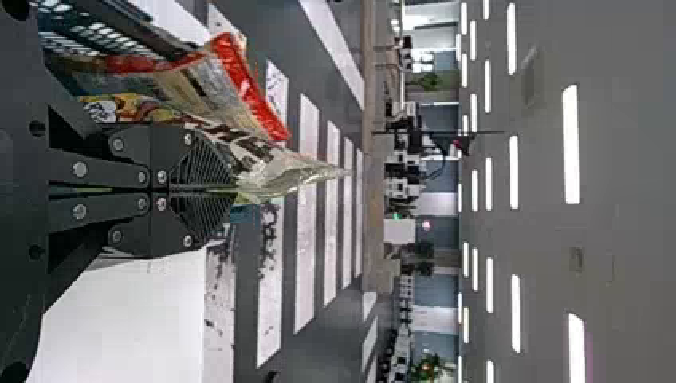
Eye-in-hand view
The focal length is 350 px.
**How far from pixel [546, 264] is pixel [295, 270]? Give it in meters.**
3.34 m

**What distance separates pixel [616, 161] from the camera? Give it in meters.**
2.85 m

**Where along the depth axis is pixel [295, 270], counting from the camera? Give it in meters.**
3.19 m

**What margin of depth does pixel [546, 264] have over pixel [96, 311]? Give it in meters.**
4.02 m

